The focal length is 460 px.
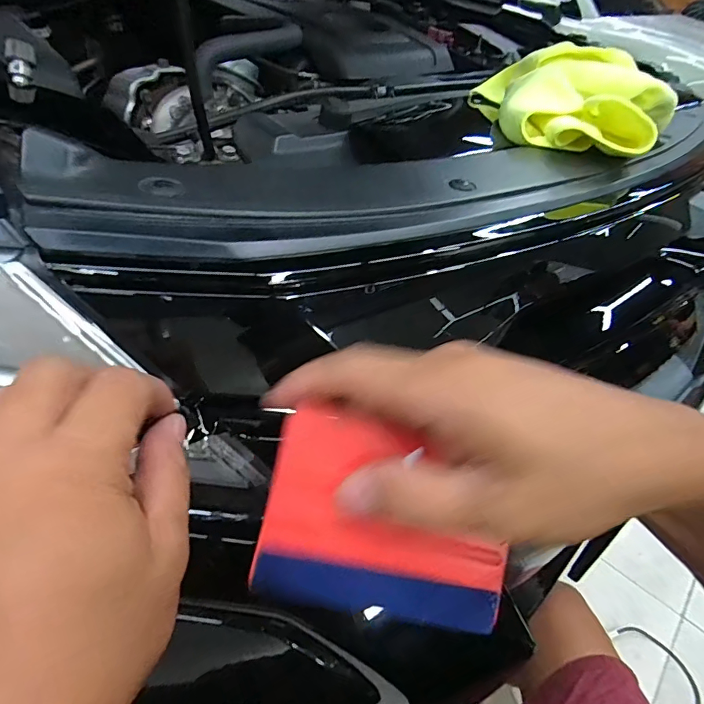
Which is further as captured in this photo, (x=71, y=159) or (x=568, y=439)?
(x=71, y=159)

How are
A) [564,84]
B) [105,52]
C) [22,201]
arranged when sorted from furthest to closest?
[105,52], [564,84], [22,201]

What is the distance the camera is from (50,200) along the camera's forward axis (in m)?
0.214

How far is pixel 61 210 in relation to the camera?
0.213 m

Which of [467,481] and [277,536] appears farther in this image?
[277,536]

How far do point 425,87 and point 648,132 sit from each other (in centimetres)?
33.0

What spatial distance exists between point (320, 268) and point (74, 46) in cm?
96.6

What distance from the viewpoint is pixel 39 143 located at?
0.733ft

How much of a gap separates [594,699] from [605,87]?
0.681m

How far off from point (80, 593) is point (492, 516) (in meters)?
0.122

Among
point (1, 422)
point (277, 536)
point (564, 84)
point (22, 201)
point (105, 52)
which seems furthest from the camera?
point (105, 52)

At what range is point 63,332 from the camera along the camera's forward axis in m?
0.200

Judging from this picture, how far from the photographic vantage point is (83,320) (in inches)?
8.10

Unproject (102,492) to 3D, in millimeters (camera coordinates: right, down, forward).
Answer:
(-72, 40, 131)

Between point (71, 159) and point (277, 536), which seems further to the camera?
point (71, 159)

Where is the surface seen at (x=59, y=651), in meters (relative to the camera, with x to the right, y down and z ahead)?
(-0.074, 0.076, 0.116)

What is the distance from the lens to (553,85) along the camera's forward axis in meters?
0.453

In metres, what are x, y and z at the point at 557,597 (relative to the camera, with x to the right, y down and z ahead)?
(0.291, 0.349, 0.646)

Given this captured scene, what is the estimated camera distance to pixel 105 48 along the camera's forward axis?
35.15 inches

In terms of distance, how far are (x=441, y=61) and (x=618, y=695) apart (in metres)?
0.955

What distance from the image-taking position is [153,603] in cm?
14.0

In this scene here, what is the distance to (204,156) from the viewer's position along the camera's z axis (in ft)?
1.133

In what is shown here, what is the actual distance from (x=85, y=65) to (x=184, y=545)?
3.515 ft
